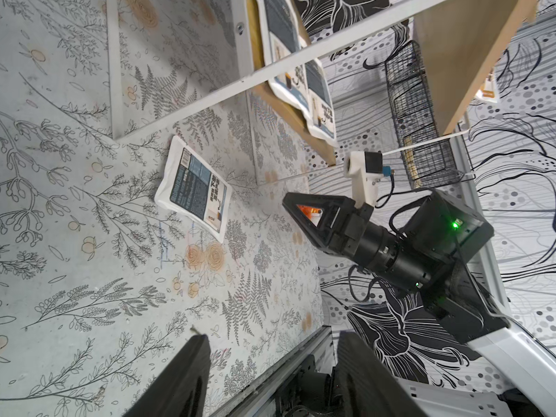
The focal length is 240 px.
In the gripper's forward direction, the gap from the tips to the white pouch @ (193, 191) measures 22.5 cm.
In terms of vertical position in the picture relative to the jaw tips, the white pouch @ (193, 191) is further up.
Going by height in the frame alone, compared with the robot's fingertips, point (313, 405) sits lower.
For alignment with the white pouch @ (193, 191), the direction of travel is left.
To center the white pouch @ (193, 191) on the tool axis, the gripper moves 10.1 cm to the left and 3.3 cm down.
